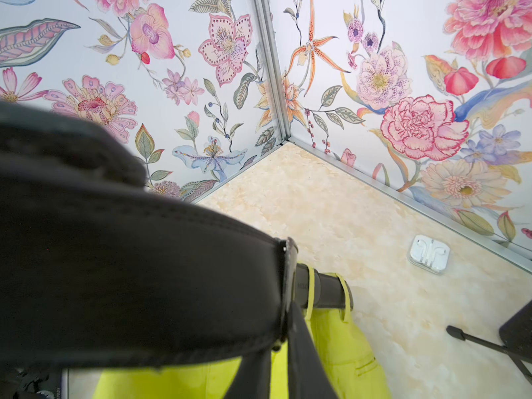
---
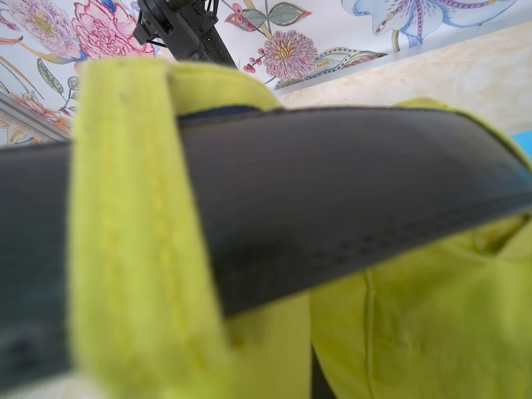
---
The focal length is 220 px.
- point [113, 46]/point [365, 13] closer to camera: point [365, 13]
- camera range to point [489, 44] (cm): 22.8
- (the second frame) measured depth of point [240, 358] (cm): 4.8
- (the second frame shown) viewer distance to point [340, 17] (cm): 29.2
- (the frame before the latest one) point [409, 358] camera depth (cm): 32.4
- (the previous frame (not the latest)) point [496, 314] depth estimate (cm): 32.7
